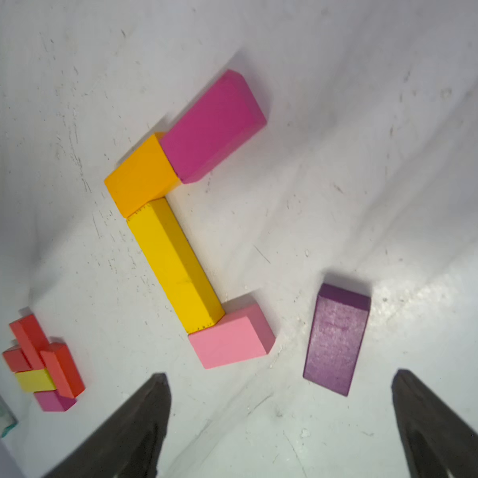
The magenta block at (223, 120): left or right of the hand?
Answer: left
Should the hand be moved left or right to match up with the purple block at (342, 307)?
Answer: right
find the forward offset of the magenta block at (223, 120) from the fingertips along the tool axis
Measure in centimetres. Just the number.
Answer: 8.8
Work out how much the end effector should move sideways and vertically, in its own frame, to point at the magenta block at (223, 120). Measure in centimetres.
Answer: left by 3.0; up by 7.5
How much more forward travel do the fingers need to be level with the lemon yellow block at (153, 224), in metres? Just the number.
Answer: 0.101
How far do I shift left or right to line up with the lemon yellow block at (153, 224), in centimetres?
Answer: left by 8.5
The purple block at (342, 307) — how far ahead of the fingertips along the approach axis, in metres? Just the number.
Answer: 0.052
